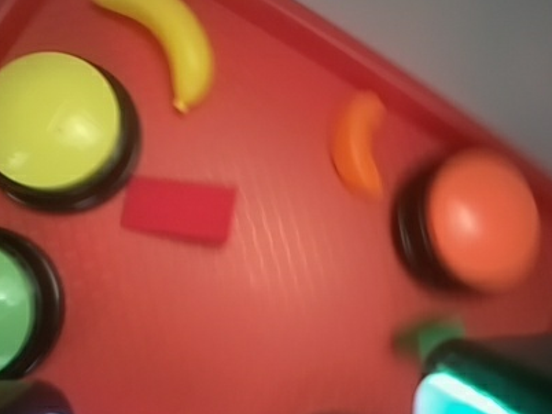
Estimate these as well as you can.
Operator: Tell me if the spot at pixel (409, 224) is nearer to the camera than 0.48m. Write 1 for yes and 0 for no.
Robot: 1
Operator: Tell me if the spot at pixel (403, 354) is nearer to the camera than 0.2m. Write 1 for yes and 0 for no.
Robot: 0
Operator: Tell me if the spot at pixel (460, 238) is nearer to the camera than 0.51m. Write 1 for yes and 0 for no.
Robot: 1
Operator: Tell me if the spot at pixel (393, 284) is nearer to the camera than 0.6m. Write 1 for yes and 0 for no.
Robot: 1
